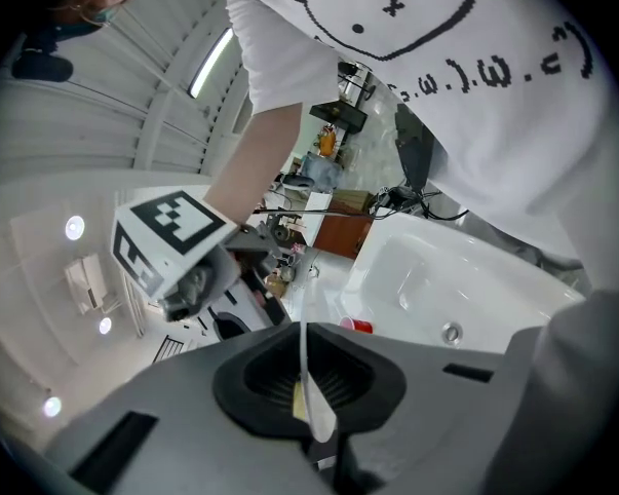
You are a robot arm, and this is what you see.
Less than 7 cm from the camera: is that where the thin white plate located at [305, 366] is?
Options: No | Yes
No
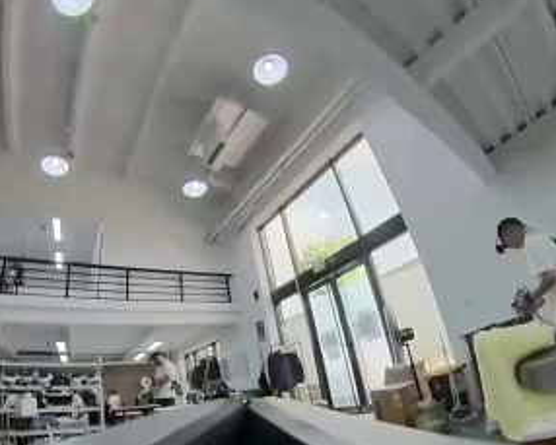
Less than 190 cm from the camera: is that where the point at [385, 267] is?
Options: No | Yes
No
